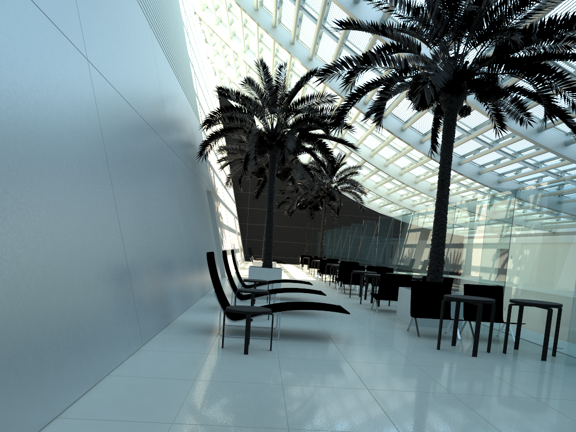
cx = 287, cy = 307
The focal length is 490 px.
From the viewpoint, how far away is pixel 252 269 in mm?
14620

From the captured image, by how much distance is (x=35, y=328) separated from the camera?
331 centimetres

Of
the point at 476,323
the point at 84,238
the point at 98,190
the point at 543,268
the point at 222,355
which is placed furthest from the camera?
the point at 543,268

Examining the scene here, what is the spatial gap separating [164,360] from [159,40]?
9.12 meters

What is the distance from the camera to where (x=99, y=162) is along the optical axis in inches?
210

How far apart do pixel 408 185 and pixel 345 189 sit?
138 inches

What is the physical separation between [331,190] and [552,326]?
20.7 meters

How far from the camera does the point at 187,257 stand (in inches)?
407

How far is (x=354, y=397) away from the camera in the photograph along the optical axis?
437cm

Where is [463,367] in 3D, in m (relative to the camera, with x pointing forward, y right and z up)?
(5.95, 2.13, -0.73)

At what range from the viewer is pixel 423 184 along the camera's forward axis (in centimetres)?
2700

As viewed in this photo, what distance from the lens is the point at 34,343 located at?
327 cm

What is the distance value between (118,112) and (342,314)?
5654 mm

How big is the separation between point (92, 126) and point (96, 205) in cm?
96

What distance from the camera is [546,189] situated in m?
8.05

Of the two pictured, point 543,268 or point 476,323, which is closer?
point 476,323

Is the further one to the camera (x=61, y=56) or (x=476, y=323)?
(x=476, y=323)

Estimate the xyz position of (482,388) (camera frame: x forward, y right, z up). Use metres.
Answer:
(5.01, 1.99, -0.83)

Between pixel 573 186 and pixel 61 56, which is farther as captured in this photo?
pixel 573 186

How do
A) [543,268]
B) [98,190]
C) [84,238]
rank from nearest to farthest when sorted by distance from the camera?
[84,238], [98,190], [543,268]

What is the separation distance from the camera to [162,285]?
7466 millimetres

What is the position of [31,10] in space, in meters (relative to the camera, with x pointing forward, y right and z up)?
(4.10, -2.15, 2.48)

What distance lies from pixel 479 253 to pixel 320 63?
13.5 metres
